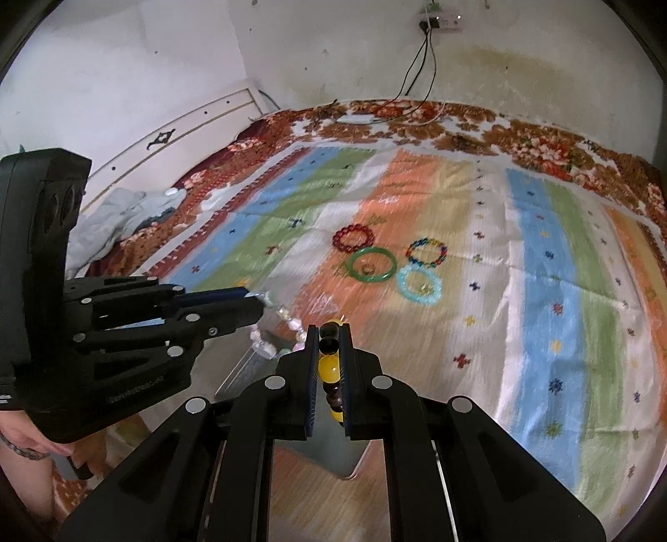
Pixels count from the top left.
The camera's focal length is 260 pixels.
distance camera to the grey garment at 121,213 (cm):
58.2
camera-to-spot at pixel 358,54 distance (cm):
77.8
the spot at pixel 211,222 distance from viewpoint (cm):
56.3
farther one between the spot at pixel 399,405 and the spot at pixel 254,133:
spot at pixel 254,133
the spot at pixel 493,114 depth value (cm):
67.4
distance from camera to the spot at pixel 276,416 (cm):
6.6
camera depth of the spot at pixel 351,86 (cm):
91.2
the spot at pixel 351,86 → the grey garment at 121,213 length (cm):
103.3
